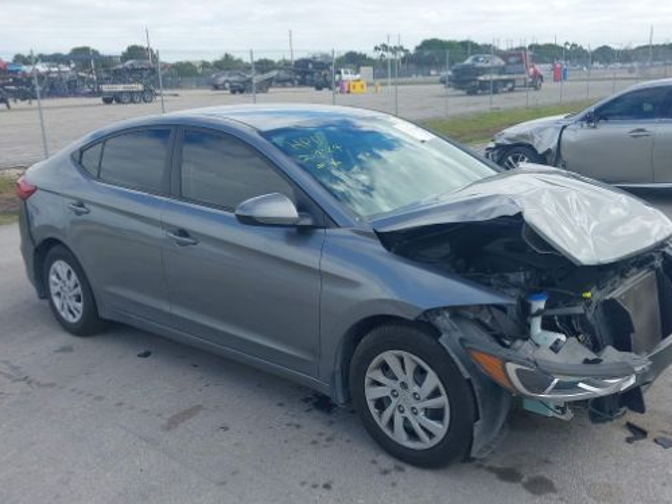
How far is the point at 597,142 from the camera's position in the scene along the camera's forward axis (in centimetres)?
987

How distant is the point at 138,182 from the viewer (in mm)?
4891

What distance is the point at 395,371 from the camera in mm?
3569

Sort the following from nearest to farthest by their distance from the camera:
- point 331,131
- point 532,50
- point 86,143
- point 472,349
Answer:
point 472,349, point 331,131, point 86,143, point 532,50

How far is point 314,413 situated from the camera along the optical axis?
4207 millimetres

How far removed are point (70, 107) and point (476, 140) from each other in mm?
28698

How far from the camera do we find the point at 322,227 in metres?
3.84

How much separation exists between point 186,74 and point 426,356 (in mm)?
58324

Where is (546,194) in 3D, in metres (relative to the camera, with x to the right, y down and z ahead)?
(1.11, -0.30, 3.87)

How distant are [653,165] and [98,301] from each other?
7300 mm

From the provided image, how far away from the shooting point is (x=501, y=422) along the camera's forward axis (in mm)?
3438

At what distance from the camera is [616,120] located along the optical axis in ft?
32.2

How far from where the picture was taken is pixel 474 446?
11.1 ft

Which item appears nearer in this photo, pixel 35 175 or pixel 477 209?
pixel 477 209

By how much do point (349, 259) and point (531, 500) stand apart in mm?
1419

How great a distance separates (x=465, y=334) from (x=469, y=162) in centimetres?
191

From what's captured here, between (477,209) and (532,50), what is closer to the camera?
(477,209)

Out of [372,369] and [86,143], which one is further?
[86,143]

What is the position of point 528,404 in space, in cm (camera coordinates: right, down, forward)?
(90, 71, 340)

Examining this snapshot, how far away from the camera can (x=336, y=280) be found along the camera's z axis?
3.71 meters

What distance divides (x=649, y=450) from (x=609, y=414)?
1.44ft

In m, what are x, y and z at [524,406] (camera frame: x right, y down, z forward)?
(0.89, 0.72, 3.42)

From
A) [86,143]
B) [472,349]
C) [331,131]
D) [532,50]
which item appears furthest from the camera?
[532,50]
